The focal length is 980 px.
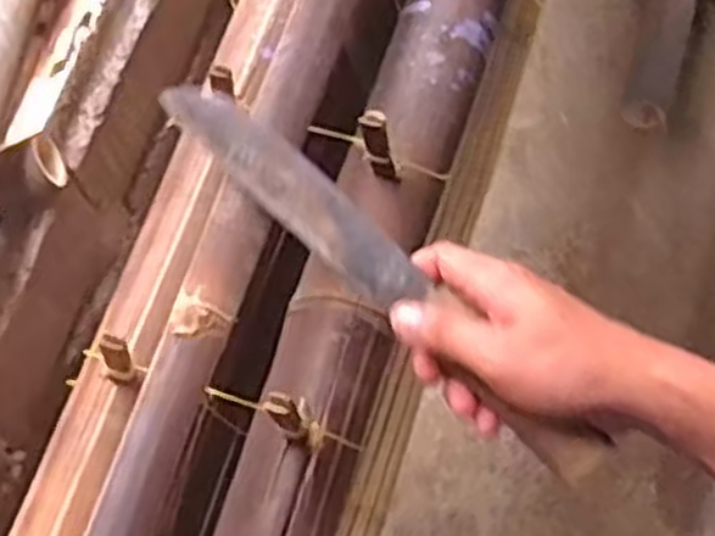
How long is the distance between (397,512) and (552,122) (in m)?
0.717

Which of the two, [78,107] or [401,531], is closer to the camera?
[78,107]

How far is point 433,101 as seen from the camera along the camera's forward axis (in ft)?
2.247

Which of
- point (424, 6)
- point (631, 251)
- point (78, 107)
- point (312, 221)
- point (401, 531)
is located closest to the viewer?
point (312, 221)

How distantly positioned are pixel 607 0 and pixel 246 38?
124.1 cm

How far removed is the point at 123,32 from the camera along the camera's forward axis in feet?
4.701

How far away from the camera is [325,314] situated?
636 millimetres

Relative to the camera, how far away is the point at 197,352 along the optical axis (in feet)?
1.760

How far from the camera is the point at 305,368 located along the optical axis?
624 millimetres

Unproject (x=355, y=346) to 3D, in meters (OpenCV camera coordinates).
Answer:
(-0.002, 0.050, 0.622)

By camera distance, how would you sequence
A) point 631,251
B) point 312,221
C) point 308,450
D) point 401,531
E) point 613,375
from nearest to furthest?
1. point 613,375
2. point 312,221
3. point 308,450
4. point 401,531
5. point 631,251

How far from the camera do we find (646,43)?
1.759 metres

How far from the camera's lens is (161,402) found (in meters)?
0.525

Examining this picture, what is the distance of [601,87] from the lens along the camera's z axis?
1764mm

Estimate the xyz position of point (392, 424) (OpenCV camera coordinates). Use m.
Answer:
(0.032, 0.144, 0.900)

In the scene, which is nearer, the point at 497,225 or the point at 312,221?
the point at 312,221

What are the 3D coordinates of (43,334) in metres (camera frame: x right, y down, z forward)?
(-0.433, 0.091, 1.351)

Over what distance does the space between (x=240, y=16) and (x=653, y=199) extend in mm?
1176

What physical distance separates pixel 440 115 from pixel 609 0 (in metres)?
1.238

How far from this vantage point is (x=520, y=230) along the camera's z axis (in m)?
1.628

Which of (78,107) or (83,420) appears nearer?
(83,420)

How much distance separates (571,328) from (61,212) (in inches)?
40.24

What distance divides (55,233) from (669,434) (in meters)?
1.048
